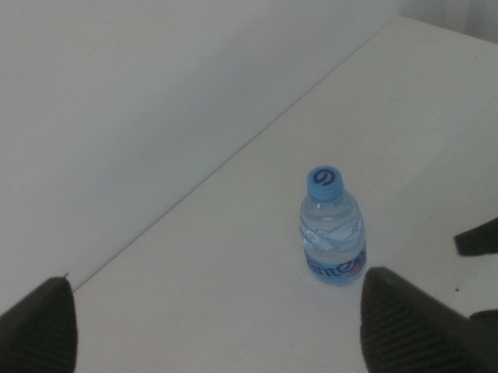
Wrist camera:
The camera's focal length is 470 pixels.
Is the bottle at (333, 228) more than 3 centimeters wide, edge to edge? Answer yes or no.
yes

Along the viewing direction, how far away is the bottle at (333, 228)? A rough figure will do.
0.44 meters

